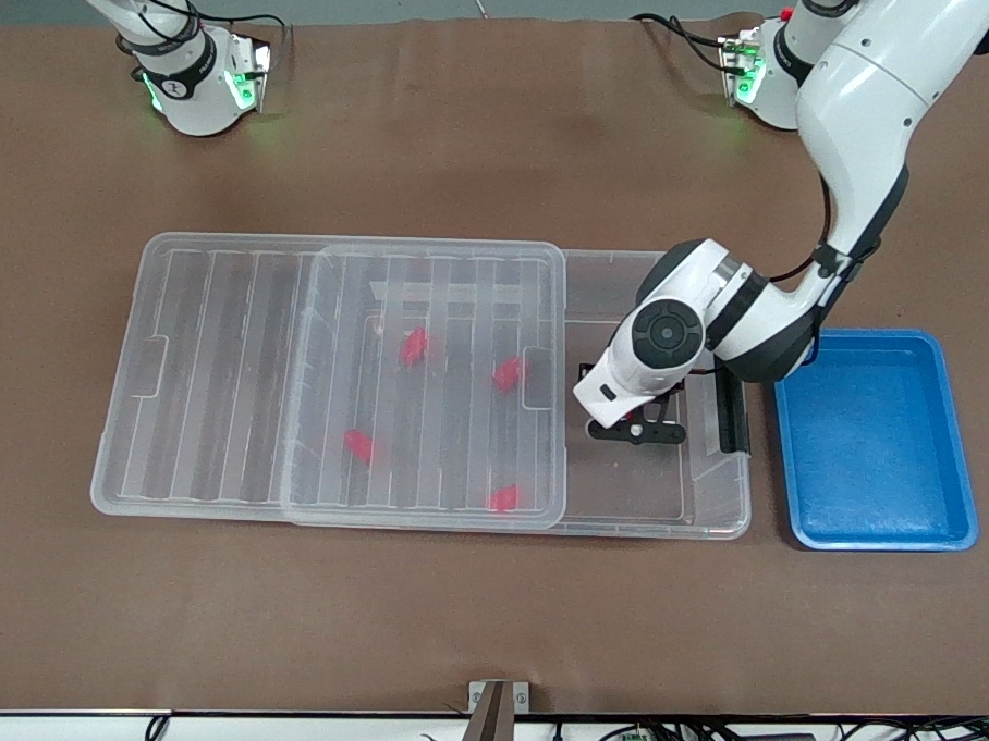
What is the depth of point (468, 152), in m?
1.267
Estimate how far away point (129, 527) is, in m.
1.062
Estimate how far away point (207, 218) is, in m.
1.250
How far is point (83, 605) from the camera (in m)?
1.023
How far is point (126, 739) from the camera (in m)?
0.967
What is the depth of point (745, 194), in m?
1.243
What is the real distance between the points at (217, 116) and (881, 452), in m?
1.262
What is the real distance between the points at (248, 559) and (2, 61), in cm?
110.5
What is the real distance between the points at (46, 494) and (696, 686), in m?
1.004
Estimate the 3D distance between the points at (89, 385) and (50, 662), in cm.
41.2
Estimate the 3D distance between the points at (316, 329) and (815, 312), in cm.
62.7
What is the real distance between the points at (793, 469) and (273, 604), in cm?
78.9
